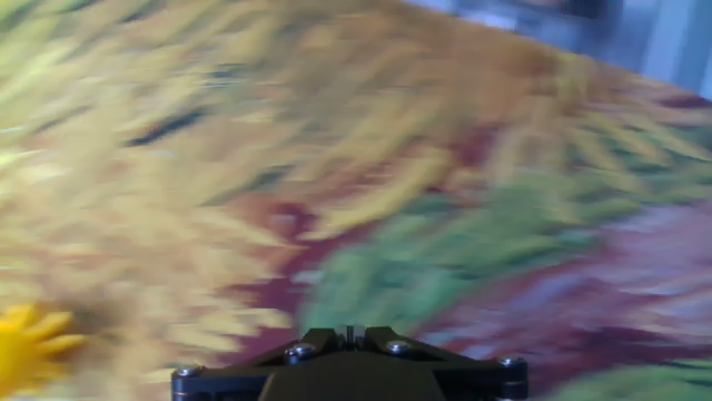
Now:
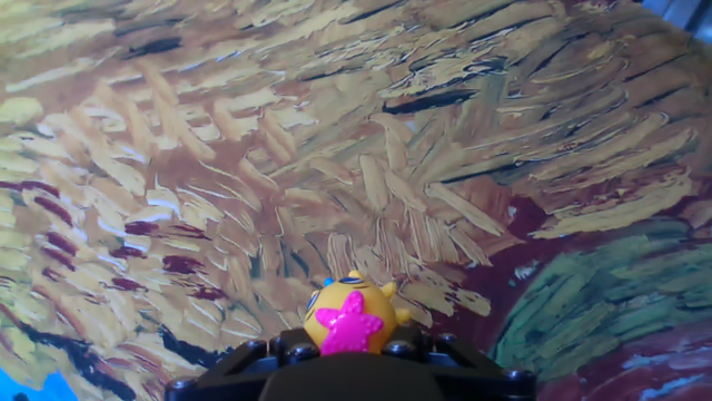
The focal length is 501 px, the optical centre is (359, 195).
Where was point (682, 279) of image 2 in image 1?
[458, 248]
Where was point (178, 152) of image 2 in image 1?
out of view
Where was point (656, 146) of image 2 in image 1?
[408, 122]
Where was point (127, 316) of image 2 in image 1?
out of view
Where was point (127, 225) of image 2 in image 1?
out of view
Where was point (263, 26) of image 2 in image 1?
out of view
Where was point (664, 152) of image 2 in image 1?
[417, 126]
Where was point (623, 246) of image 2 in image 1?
[396, 230]
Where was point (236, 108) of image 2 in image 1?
out of view
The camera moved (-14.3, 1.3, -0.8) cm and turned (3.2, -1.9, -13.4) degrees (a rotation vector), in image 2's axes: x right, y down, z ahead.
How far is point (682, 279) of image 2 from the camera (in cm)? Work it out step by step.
Same point in image 1: (458, 248)
Lens distortion: small
With the camera's turn undone = (458, 248) rotated by (-3.2, 1.9, 13.4) degrees = (458, 301)
Shift in x = 458 − 682 = -224 px
Pixels from centre = 458 − 359 = 99 px
Depth = (focal length × move right − pixels from centre × move ahead) ÷ shift = (501 × (-14.3) − 99 × (-0.8)) ÷ (-224) = (-7164.3 − (-79.2)) ÷ (-224) = -7085.1 ÷ (-224) = 31.6 cm
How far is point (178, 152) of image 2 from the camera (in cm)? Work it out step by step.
Same point in image 1: out of view, so can't triangulate
Depth by eye ≈ 35.5 cm
